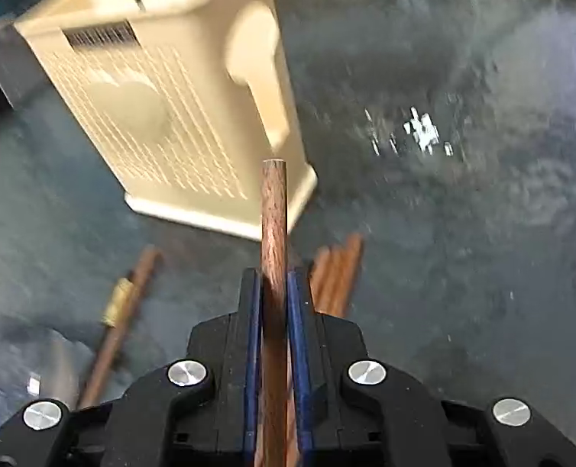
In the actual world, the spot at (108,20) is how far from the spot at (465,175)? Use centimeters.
22 cm.
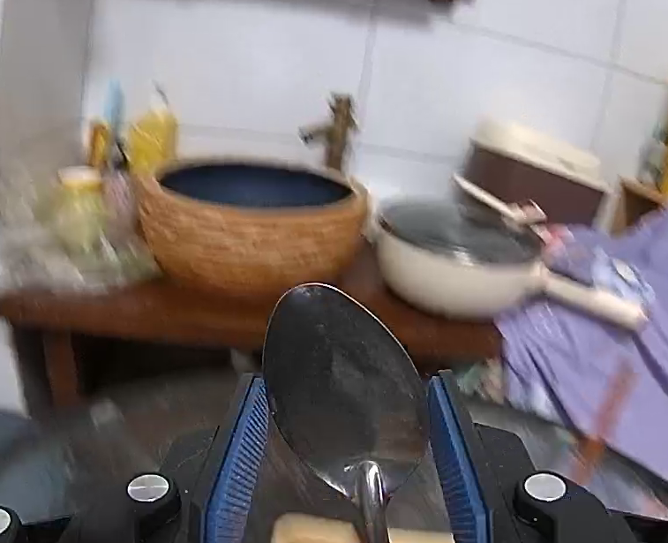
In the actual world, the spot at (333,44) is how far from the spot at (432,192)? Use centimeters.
39 cm.
